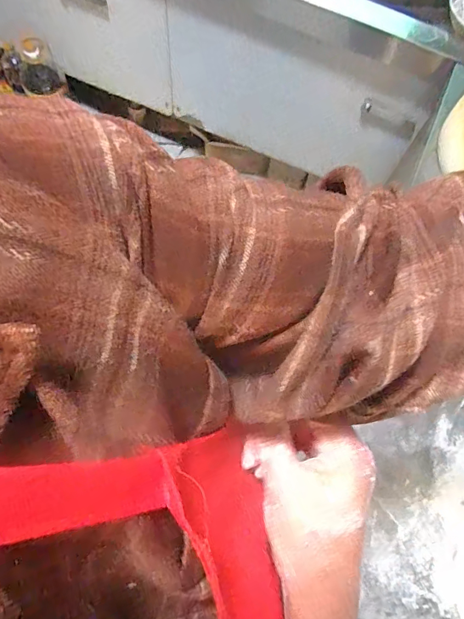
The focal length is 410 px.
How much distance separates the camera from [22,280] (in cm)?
11.5

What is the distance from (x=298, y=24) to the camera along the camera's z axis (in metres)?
1.153

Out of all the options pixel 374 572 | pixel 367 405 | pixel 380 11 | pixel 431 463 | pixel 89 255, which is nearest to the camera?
pixel 89 255

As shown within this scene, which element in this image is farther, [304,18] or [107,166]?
[304,18]

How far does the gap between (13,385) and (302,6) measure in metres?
1.313

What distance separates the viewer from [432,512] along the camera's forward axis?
0.607 meters

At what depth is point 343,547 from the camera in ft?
0.608

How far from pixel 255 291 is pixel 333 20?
1.247m

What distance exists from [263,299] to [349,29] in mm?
1246

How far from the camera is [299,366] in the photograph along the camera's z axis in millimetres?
159

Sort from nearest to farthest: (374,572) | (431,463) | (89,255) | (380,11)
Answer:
(89,255) < (374,572) < (431,463) < (380,11)

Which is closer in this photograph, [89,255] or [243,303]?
[89,255]

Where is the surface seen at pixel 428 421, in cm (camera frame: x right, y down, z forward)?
(32.6, 18.7, 65.2)

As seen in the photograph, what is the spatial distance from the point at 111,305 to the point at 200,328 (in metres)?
0.041

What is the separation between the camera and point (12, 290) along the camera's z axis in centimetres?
11.5

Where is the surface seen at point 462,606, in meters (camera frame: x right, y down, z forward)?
(0.336, 0.433, 0.560)

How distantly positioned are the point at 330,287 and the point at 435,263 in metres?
0.041

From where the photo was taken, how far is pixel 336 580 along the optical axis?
0.603ft

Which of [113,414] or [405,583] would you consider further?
[405,583]

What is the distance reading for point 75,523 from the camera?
0.401 feet

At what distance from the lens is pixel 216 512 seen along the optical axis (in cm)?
18.3

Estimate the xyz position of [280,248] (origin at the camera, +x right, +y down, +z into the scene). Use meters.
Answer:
(0.018, -0.022, 0.149)

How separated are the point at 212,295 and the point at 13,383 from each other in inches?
2.74
